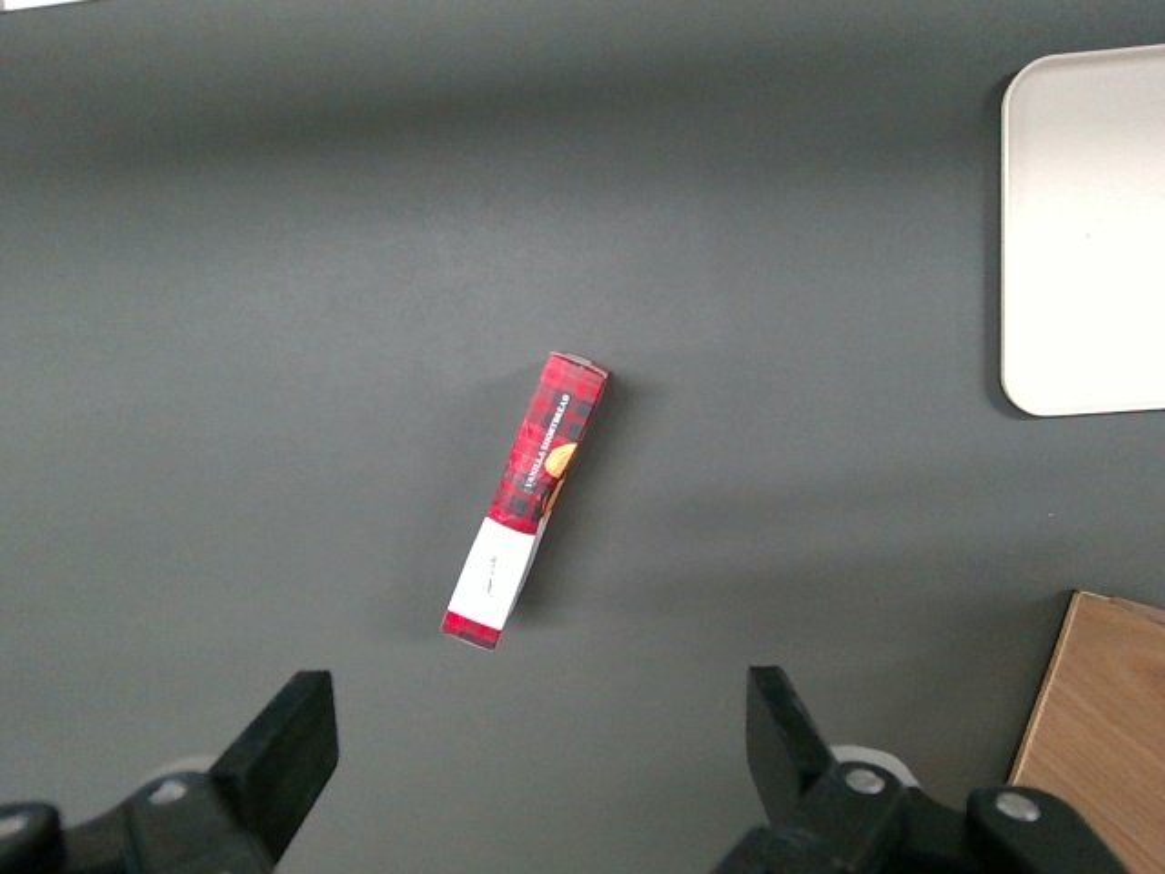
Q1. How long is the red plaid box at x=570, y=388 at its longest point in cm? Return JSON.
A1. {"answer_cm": 21.8}

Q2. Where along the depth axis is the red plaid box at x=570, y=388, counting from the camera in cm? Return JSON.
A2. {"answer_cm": 47.6}

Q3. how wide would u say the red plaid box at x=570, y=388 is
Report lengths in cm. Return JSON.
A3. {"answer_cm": 4.1}

